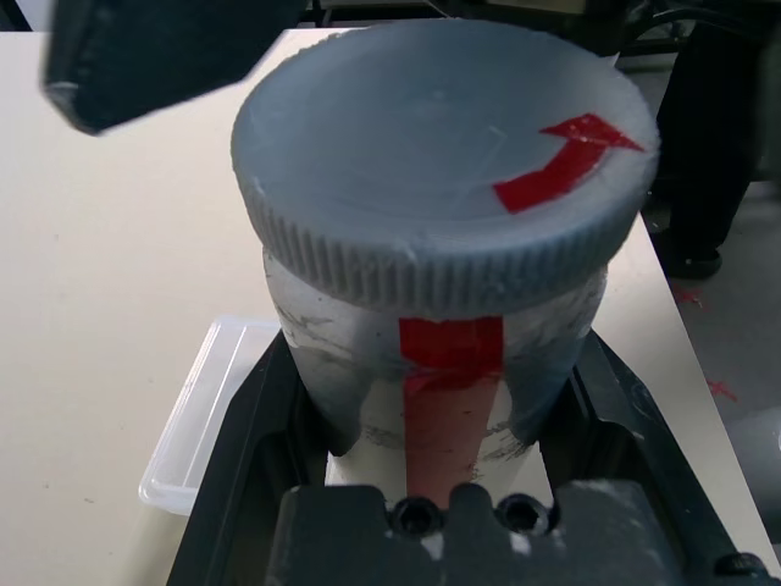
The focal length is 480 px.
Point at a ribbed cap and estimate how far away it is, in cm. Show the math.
Location: (452, 170)
Edges: (234, 169), (654, 169)
Size in the image = 654 - 234 = 420 px
True size ~ 5.2 cm
Distance = focal length * true size / size in the image = 480 * 5.2 / 420 = 5.9 cm
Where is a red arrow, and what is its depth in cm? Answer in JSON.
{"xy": [590, 134], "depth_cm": 6.1}
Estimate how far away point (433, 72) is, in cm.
7.1
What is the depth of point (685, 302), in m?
1.090
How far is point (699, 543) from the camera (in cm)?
6.0
